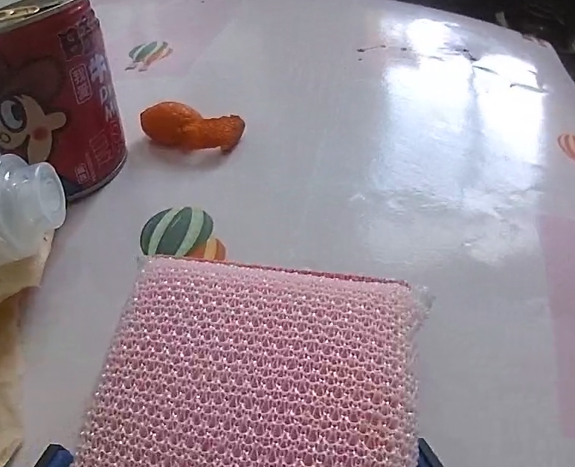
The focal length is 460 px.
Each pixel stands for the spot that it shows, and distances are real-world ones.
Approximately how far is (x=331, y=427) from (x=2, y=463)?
0.109 meters

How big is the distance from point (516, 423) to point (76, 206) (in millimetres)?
200

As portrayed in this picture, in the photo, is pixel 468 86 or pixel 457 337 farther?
pixel 468 86

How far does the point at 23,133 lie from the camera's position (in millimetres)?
166

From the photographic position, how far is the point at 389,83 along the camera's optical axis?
10.01 inches

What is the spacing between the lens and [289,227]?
176mm

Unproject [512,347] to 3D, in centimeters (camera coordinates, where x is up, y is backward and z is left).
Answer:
(-3.3, -13.3, -7.4)

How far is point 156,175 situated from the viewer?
208mm

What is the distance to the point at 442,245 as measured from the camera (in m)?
0.165

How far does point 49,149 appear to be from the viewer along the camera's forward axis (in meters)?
0.175

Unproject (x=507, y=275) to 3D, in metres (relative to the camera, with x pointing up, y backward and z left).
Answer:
(-0.012, -0.154, -0.081)

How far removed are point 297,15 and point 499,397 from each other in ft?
1.065

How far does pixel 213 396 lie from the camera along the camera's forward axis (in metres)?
0.091

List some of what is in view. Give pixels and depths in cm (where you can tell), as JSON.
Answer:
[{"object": "pink table", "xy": [489, 230], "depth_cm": 16.9}, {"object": "pink mesh sponge", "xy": [251, 453]}]

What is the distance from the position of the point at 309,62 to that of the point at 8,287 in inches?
8.61

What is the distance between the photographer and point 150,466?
81mm

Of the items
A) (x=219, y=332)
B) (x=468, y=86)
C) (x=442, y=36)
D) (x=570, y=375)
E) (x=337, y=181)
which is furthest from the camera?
(x=442, y=36)

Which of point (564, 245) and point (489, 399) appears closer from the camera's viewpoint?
point (489, 399)
